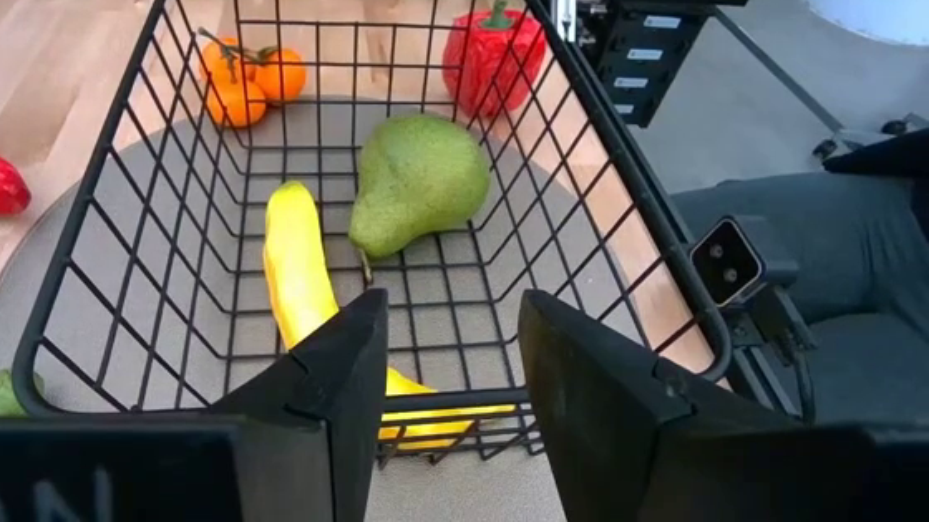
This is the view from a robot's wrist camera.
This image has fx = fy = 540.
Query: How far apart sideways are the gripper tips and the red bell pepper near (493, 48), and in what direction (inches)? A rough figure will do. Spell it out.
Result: Right two inches.
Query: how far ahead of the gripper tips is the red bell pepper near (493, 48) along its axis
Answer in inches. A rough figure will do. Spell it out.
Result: Thirteen inches.
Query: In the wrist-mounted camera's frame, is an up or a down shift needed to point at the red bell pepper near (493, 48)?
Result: Up.
